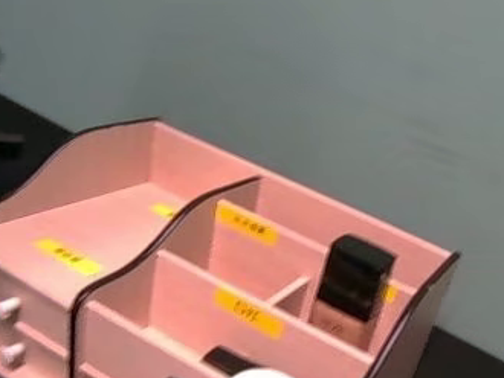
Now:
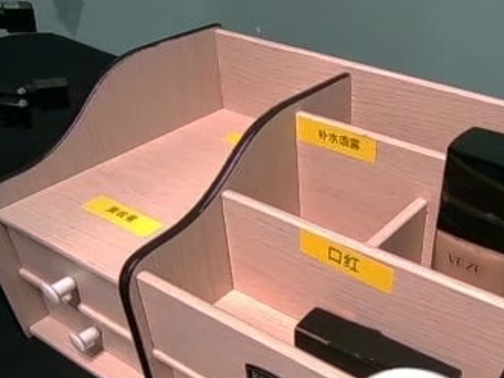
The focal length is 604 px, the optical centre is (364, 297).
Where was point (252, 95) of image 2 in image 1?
[177, 177]
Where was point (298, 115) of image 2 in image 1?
[220, 202]
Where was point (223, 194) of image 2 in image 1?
[158, 252]
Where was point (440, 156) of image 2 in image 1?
[323, 249]
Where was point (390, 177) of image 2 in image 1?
[284, 258]
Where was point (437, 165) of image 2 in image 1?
[319, 255]
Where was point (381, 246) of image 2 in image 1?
[275, 305]
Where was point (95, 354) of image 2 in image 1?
[15, 367]
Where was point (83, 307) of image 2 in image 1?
[19, 325]
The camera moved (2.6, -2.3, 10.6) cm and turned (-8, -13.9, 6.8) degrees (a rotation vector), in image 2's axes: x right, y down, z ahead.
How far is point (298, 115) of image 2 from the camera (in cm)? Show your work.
In image 1: (220, 202)
Lens distortion: small
Corrected for the turn = (220, 202) rotated by (8, 13.9, -6.8) degrees = (352, 126)
Disparity in x = 352 - 298 = 54 px
Pixels from centre = 352 - 364 = -12 px
Depth = (focal length * move right - pixels from centre * move ahead) / disparity = (604 * 2.6 - (-12) * 10.6) / 54 = (1570.4 - (-127.2)) / 54 = 1697.6 / 54 = 31.4 cm
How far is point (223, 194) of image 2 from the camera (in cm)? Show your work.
In image 1: (158, 252)
Lens distortion: small
Corrected for the turn = (158, 252) rotated by (8, 13.9, -6.8) degrees = (301, 186)
Disparity in x = 301 - 223 = 78 px
Pixels from centre = 301 - 364 = -63 px
Depth = (focal length * move right - pixels from centre * move ahead) / disparity = (604 * 2.6 - (-63) * 10.6) / 78 = (1570.4 - (-667.8)) / 78 = 2238.2 / 78 = 28.7 cm
